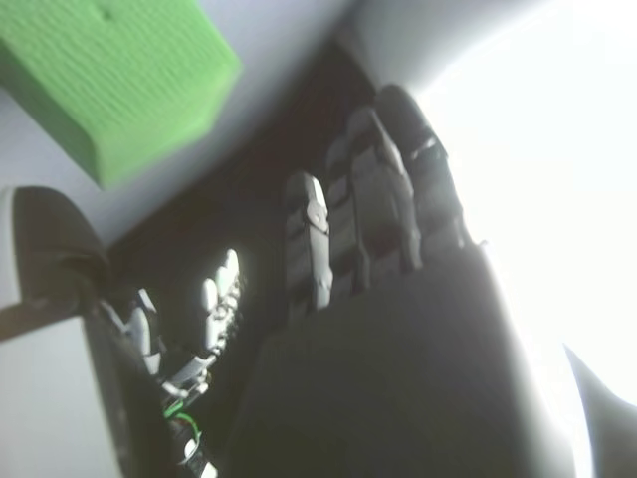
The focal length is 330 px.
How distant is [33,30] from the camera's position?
0.093 metres

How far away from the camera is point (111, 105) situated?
10.3 cm

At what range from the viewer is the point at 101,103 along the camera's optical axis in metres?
0.101

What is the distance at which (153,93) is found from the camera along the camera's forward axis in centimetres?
11.1

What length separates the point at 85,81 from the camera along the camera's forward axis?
9.9cm

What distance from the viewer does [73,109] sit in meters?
0.097

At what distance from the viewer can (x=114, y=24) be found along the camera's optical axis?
0.107 metres

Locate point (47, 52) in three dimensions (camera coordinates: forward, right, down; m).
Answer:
(0.095, -0.088, -0.060)

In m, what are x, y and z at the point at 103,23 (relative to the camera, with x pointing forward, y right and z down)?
(0.105, -0.078, -0.076)

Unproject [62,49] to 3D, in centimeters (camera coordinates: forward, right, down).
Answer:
(9.7, -8.5, -6.3)

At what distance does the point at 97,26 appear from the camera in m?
0.103

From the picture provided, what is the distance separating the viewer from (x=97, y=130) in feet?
0.328
